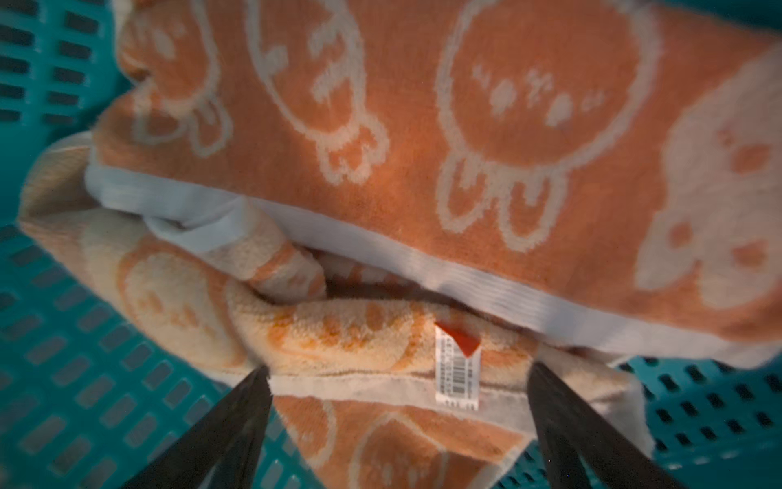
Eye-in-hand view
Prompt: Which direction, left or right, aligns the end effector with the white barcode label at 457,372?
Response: Right.

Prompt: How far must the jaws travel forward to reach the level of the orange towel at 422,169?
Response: 0.017 m.

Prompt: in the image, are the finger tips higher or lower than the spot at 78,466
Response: Higher.

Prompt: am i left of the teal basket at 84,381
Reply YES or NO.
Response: NO.

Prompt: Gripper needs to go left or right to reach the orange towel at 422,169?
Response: Right.

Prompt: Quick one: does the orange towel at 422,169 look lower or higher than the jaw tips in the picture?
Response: Higher.

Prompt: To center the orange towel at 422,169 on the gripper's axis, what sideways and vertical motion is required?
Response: 0.010 m right / 0.065 m up.

